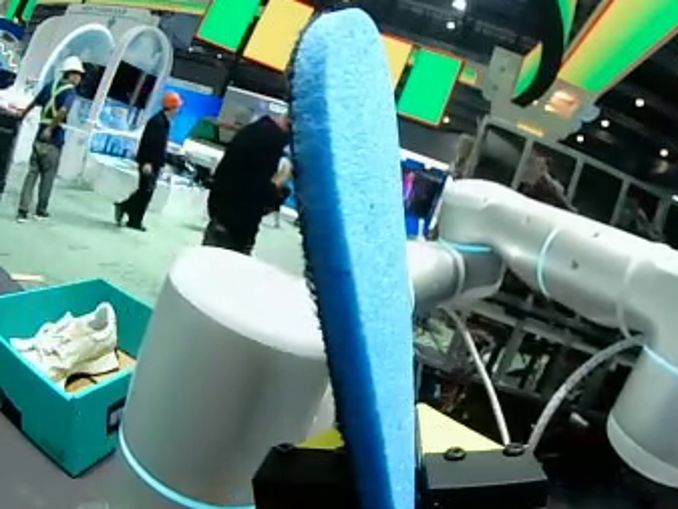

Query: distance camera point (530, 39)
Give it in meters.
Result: 5.23 m.
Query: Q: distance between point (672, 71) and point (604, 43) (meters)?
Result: 1.40 m.
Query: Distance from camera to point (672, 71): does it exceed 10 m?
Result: No.
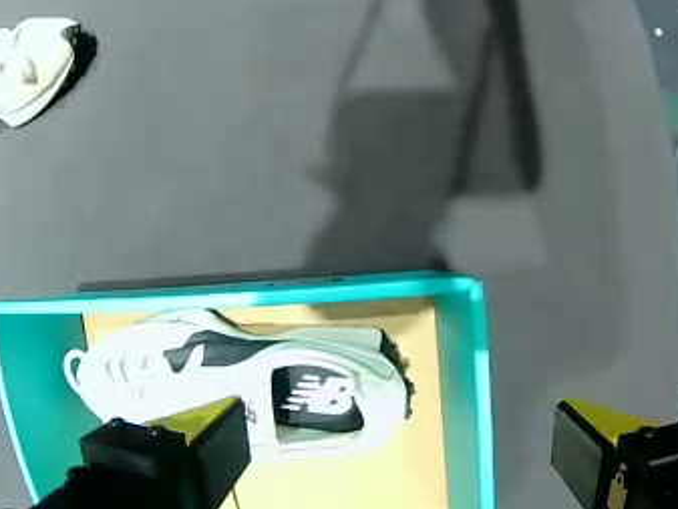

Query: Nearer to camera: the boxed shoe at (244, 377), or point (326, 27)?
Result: The boxed shoe at (244, 377).
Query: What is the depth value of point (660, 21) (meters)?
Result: 1.09 m.
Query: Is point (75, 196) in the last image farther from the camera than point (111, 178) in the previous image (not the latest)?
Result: No.
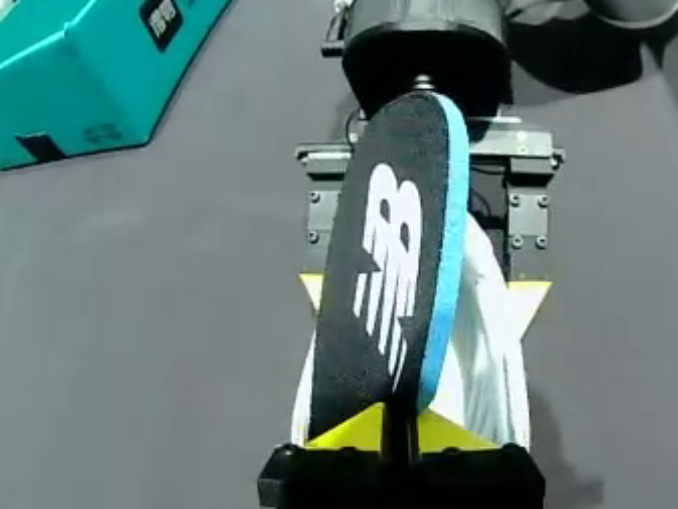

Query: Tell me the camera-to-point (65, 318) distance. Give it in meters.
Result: 0.30 m.
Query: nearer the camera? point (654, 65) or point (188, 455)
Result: Point (188, 455).
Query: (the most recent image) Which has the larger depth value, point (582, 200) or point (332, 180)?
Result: Point (582, 200).
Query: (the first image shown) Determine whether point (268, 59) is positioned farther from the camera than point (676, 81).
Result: Yes.
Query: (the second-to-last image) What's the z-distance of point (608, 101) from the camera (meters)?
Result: 0.36 m.
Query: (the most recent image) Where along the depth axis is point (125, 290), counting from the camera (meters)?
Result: 0.30 m.
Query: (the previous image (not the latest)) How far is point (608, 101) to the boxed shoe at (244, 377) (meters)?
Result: 0.43 m.
